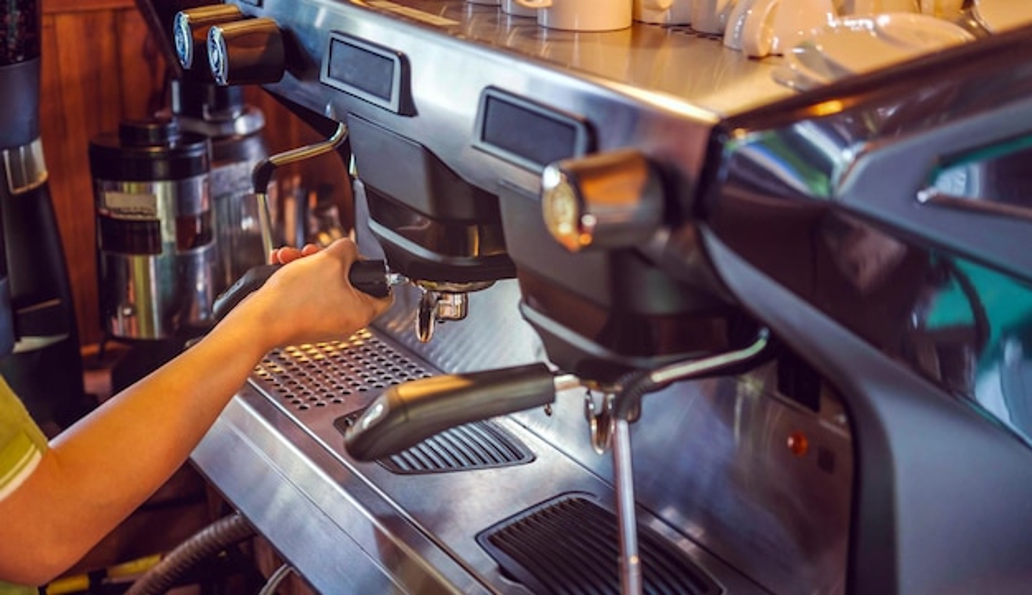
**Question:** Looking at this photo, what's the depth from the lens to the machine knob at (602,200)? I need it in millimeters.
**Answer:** The z-distance from the camera to the machine knob at (602,200) is 1090 mm.

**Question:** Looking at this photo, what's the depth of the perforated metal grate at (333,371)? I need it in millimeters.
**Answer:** The z-distance from the camera to the perforated metal grate at (333,371) is 1681 mm.

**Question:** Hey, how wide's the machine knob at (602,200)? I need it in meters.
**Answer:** The estimated width of the machine knob at (602,200) is 0.050 m.

